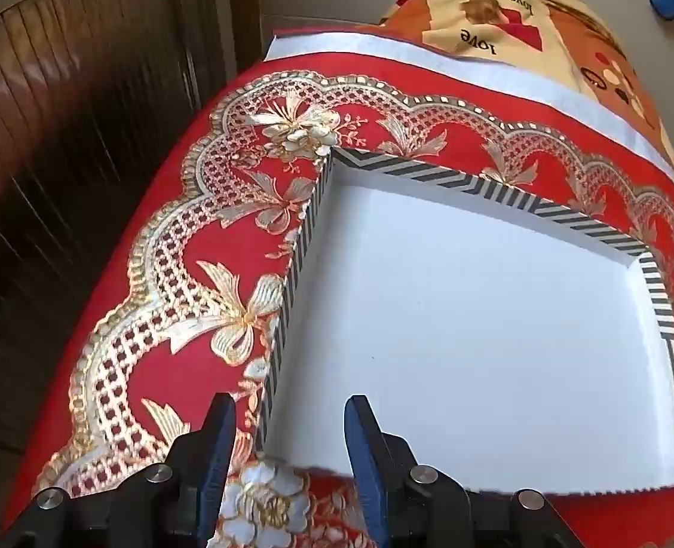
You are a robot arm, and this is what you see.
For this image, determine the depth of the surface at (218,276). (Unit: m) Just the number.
0.239
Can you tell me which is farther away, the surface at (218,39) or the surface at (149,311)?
surface at (218,39)
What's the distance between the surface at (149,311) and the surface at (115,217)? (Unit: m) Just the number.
0.267
